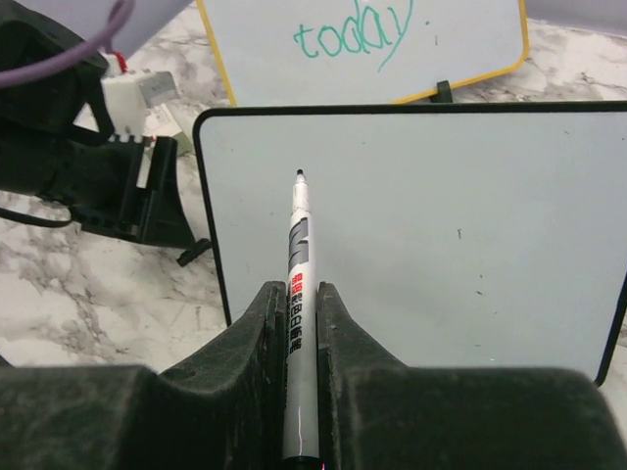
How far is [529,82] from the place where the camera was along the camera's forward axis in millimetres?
512

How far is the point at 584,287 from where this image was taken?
0.899ft

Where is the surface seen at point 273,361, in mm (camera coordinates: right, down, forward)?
(-9, 29, 98)

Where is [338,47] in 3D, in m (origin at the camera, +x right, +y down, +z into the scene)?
(0.028, -0.212, 0.479)

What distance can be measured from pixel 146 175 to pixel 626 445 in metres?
0.40

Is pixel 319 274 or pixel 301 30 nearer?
pixel 319 274

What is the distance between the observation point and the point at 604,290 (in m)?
0.27

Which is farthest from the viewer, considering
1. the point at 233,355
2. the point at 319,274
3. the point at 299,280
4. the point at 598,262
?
the point at 319,274

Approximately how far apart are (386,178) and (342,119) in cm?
4.8

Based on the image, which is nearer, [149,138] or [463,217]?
[463,217]

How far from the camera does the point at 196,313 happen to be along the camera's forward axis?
0.43 meters

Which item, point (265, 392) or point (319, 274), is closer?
point (265, 392)

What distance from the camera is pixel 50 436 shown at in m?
0.03

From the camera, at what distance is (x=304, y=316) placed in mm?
124

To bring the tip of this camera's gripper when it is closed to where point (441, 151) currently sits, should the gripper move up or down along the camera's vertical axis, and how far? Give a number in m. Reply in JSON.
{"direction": "up", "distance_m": 0.072}

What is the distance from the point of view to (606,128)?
0.23 m

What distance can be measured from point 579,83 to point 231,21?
1.350ft

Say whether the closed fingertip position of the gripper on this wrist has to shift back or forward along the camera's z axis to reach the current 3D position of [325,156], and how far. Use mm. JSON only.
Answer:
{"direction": "forward", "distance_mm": 138}

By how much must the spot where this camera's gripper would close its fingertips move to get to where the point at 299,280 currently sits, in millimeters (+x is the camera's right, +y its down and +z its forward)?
(-1, -5, -10)

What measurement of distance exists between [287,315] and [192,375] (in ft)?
0.19

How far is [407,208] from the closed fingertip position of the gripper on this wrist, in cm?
15.7

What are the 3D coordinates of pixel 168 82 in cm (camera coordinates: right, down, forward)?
(-13.2, -13.9, 38.9)

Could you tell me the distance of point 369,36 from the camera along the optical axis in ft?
1.56

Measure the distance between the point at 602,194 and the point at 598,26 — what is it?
17.04 inches

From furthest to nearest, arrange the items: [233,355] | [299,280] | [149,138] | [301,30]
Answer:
[301,30]
[149,138]
[299,280]
[233,355]

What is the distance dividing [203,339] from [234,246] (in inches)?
5.14

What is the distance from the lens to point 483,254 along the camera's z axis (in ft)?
0.93
